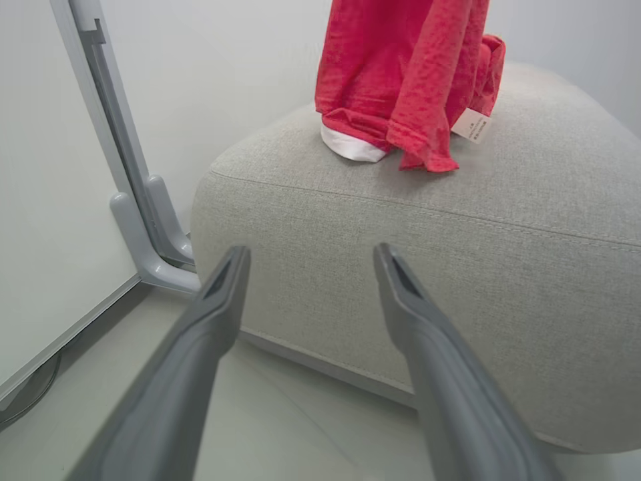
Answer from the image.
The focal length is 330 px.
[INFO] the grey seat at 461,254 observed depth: 278 mm
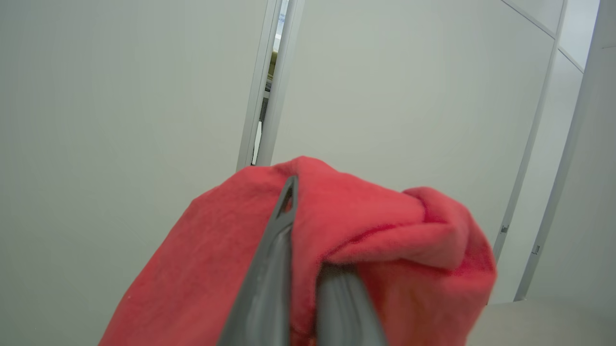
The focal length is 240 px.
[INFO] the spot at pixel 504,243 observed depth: 982 mm
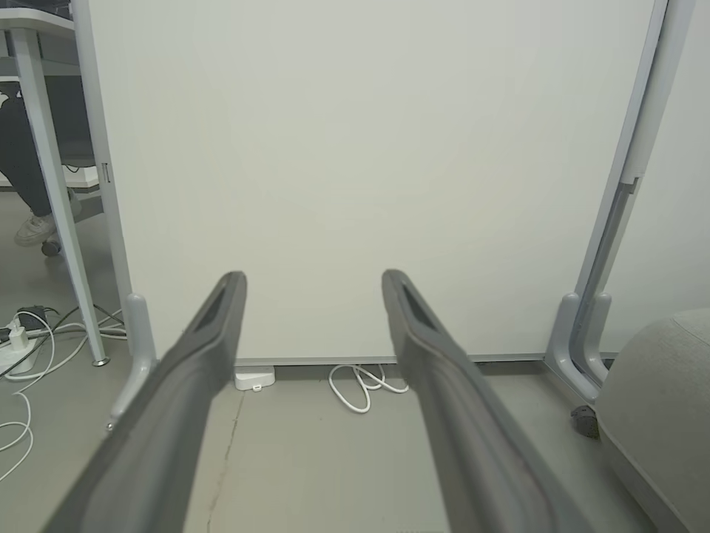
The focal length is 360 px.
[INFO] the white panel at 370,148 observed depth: 664 mm
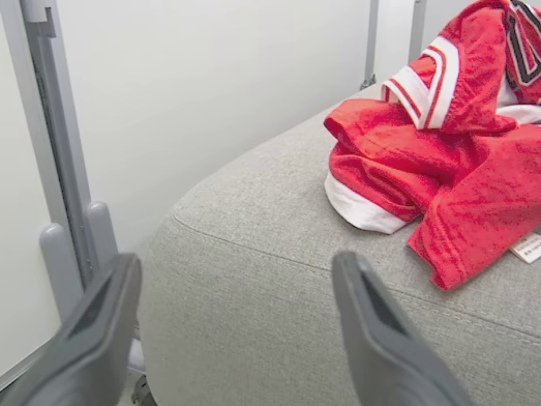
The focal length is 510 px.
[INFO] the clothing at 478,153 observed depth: 369 mm
